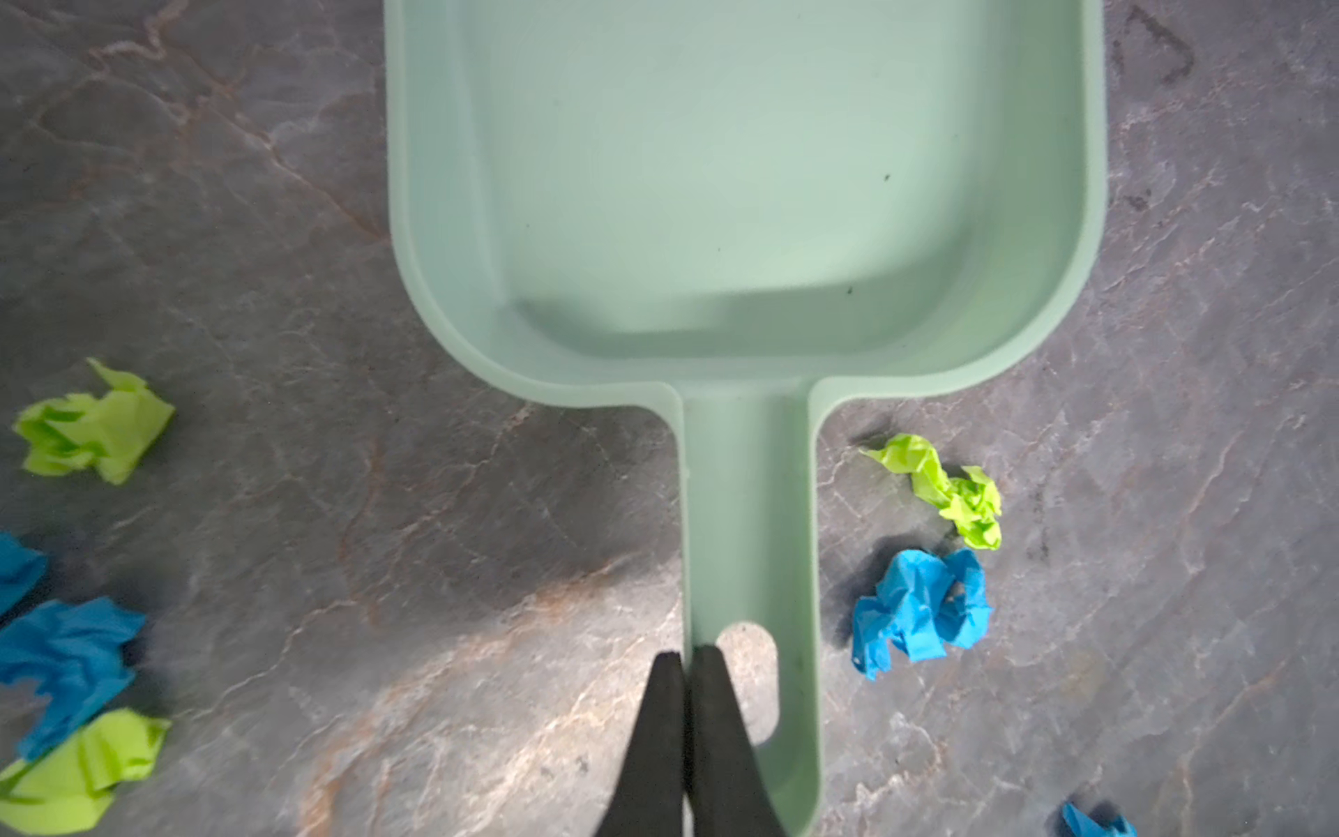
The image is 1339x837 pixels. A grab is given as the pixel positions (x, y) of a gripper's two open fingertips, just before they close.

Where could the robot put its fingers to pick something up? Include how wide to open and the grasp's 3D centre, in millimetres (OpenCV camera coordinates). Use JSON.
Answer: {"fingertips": [[858, 694], [962, 439]], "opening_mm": 88, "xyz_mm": [80, 47, 159]}

